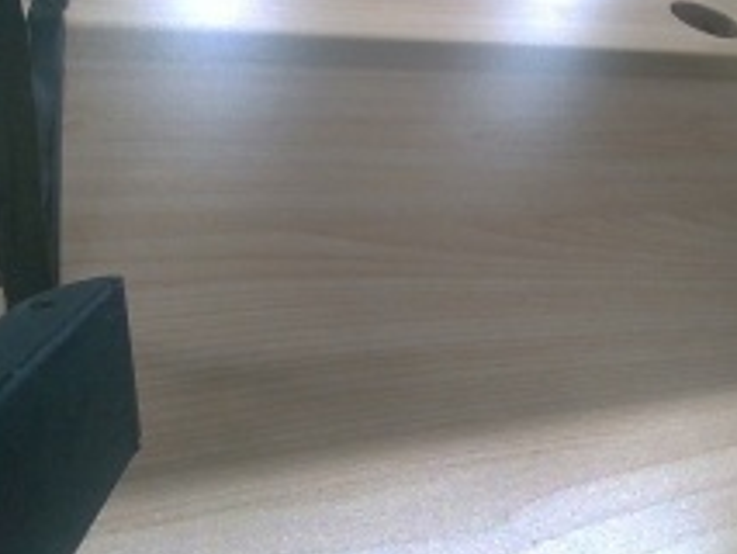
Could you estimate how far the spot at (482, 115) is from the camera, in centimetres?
Around 33.5 centimetres
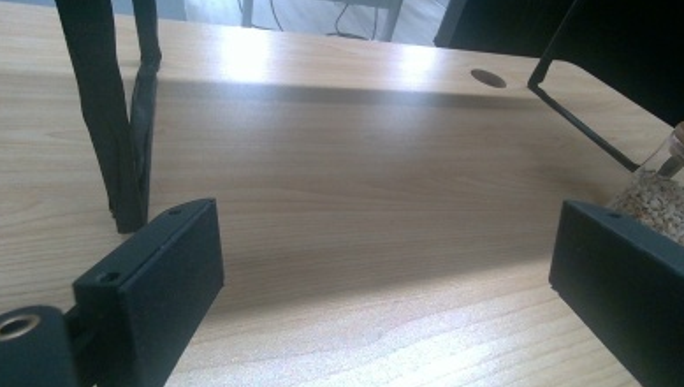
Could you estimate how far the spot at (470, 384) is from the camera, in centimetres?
Around 17.4 centimetres
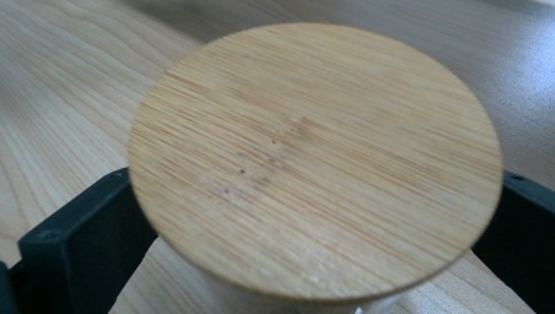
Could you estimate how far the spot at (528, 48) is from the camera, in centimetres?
Around 24.3 centimetres
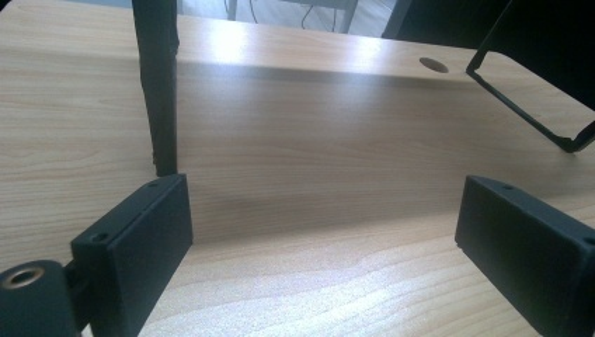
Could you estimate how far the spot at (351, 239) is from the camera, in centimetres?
Around 20.2 centimetres
